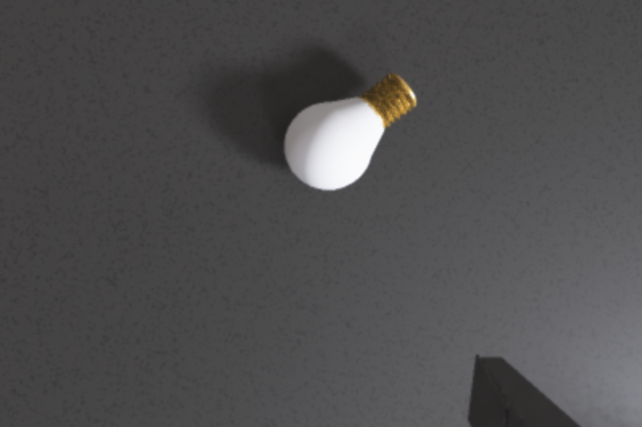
**Please estimate the fingertips' distance from the bulb @ (344, 134).
1: 5.6 centimeters
2: 10.8 centimeters**
2: 10.8 centimeters

**Does reaching the point at (471, 171) mean moving the hand left or right?
1: right
2: left**
1: right

**How far forward until the jaws are level with the point at (471, 171)?
1: 12.4 centimeters
2: 5.9 centimeters
3: 18.0 centimeters
4: 8.6 centimeters**
1: 12.4 centimeters

